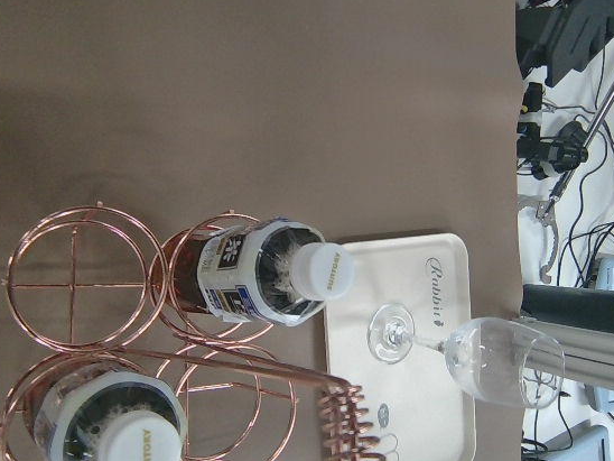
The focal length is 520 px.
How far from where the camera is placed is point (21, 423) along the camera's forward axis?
0.410 metres

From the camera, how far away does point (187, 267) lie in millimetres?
391

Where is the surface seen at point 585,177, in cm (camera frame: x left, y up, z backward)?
(-54.6, 10.3, -100.5)

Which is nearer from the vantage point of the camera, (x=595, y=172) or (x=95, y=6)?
(x=95, y=6)

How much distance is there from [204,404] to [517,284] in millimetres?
465

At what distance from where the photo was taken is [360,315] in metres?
0.580

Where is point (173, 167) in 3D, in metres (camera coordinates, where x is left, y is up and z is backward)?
(0.120, 0.056, -0.471)

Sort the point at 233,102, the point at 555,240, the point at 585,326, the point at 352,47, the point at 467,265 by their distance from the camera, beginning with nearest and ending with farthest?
the point at 233,102, the point at 352,47, the point at 467,265, the point at 585,326, the point at 555,240

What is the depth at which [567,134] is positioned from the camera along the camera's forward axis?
3.040 ft

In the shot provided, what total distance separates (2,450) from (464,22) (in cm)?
66.5

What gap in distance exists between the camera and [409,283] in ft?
2.031

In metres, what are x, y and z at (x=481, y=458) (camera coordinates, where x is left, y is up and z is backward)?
(-0.234, -0.306, -0.691)

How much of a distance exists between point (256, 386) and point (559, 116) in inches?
30.51

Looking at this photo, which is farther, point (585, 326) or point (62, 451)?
point (585, 326)

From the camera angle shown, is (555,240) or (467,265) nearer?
(467,265)

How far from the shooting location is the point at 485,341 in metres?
0.456

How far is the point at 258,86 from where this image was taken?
515 mm

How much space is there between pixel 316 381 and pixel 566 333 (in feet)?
1.709

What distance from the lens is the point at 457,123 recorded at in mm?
663

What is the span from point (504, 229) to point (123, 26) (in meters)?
0.532

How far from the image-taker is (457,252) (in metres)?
0.657

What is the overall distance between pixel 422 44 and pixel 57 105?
418mm

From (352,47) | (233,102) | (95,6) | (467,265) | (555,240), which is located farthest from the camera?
(555,240)
